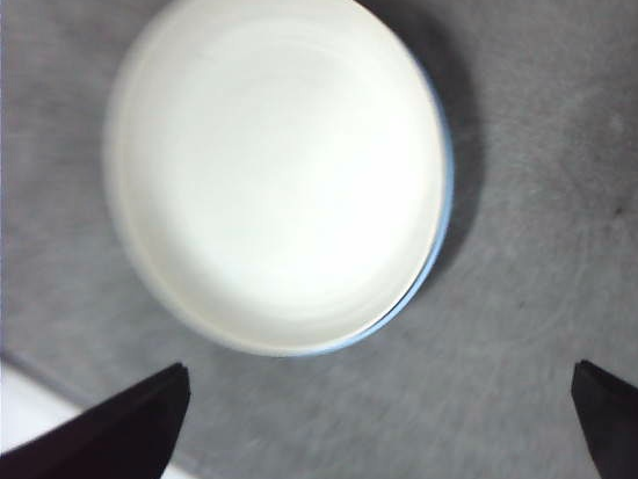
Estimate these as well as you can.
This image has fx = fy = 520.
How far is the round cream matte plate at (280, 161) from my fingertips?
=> approx 8.4 in
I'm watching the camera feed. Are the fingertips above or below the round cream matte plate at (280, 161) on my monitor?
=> below
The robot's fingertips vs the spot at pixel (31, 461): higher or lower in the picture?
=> higher
